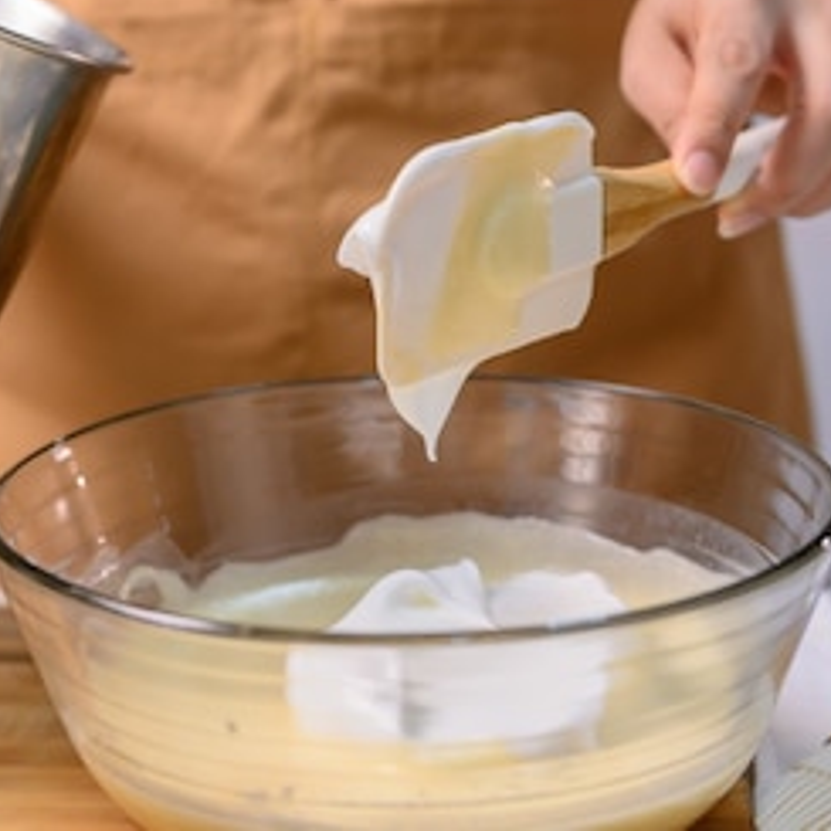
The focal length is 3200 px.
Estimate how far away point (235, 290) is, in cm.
116.7
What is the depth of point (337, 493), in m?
1.036
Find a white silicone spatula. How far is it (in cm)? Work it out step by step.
Location: (507, 245)
Edge pixels: (378, 323), (778, 120)
Span in pixels = √((778 − 378)² + (323 − 120)²) = 449 px
Actual span ≈ 13.2 cm
Distance = focal length × actual span / span in pixels = 3200 × 13.2 / 449 = 94.1 cm
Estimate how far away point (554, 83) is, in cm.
117.3
